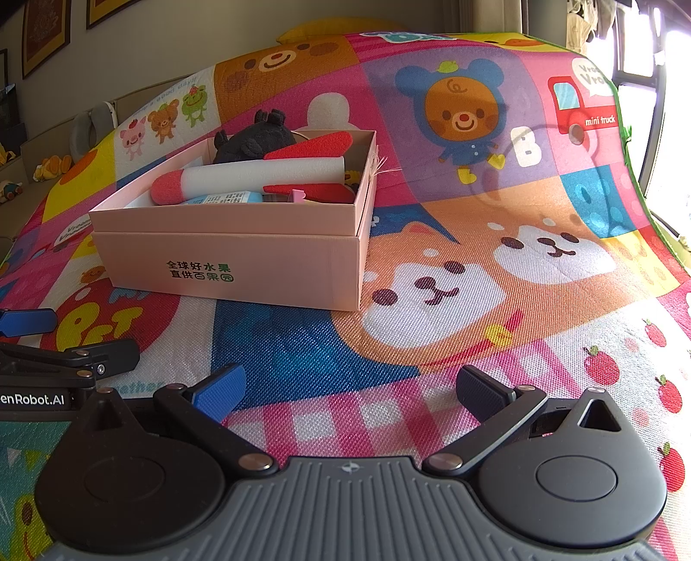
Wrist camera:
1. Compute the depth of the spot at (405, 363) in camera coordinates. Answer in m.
Approx. 0.165 metres.
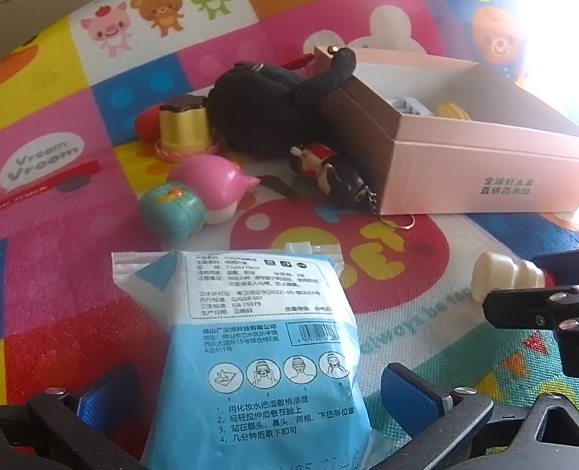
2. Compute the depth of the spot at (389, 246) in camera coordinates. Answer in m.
Approx. 0.235 metres.
